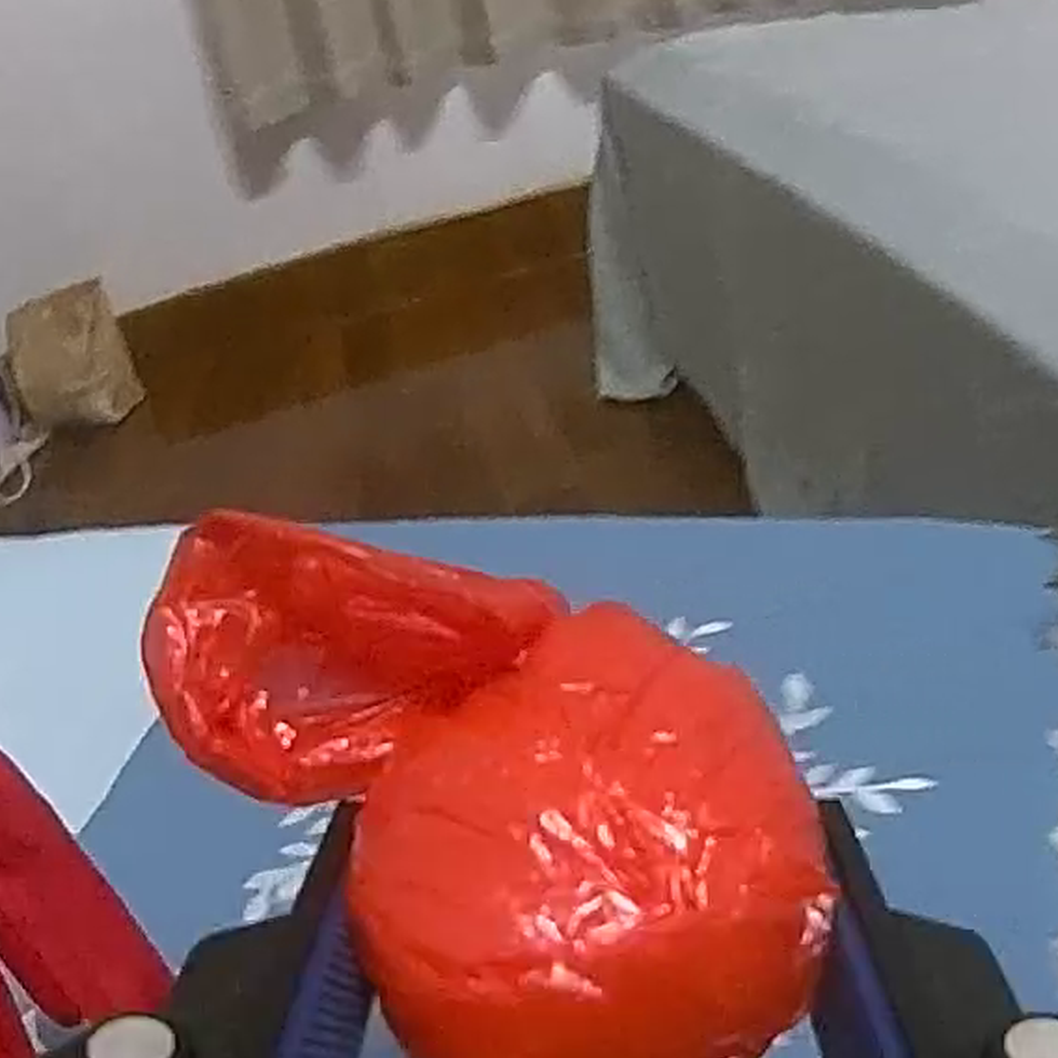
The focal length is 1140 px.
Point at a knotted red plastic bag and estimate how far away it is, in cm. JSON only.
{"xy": [591, 895], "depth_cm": 9.3}
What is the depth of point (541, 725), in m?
0.106
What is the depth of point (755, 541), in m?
0.434
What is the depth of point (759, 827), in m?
0.100
